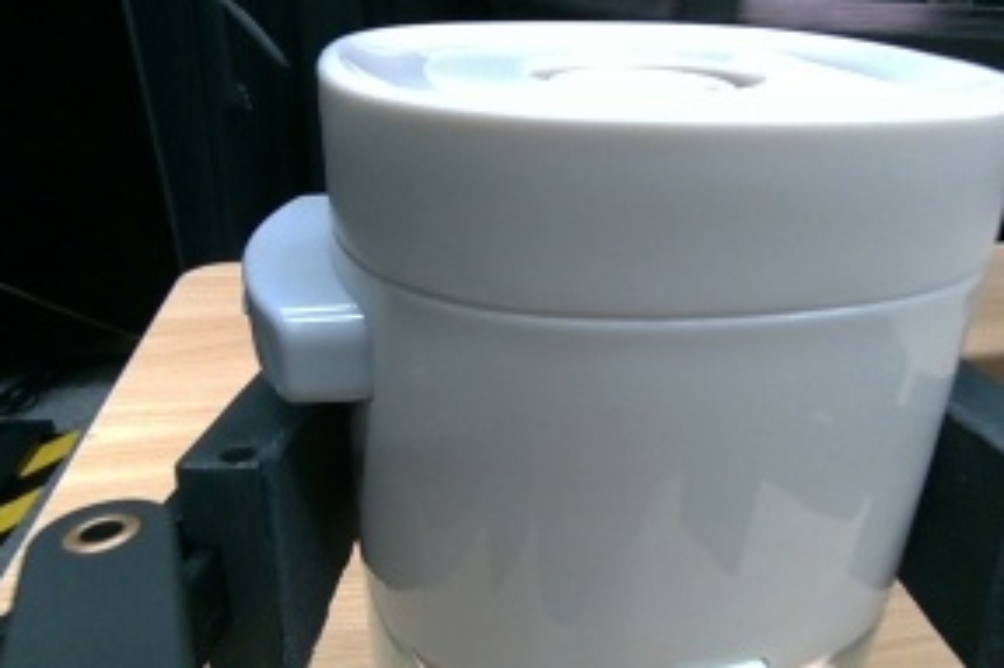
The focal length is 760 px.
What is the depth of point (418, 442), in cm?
6.9
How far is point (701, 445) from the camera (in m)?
0.062
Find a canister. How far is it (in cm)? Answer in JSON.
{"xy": [662, 347], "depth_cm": 5.9}
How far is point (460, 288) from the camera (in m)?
0.060
